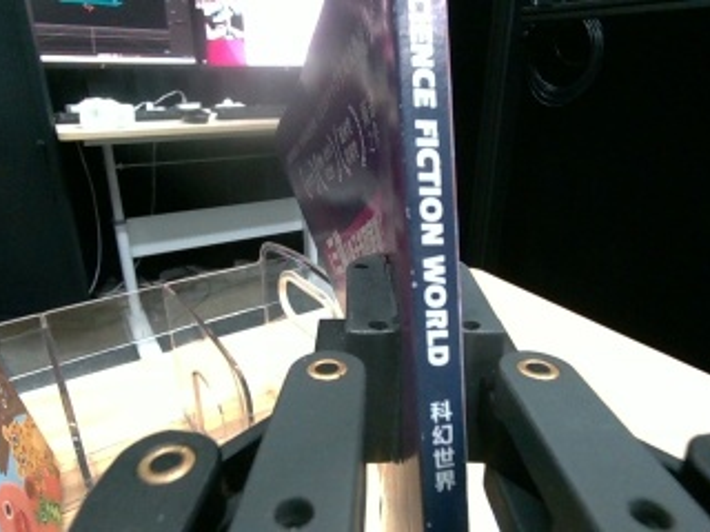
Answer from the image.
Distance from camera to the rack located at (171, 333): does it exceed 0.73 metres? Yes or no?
No
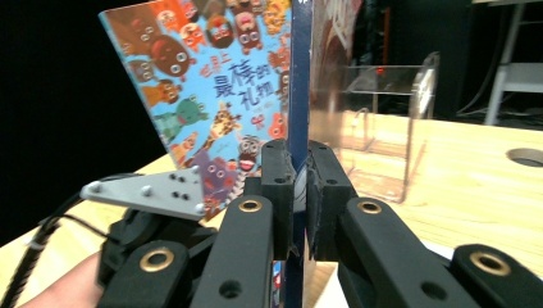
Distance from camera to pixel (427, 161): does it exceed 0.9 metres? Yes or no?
No
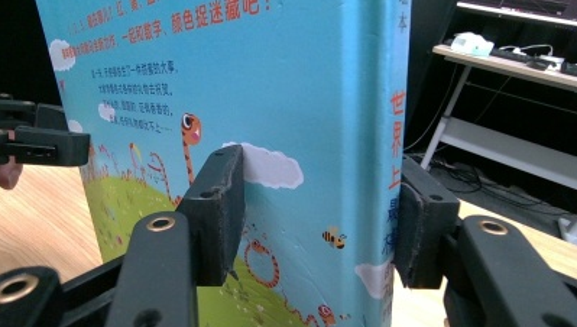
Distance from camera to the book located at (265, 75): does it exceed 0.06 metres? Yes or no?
Yes
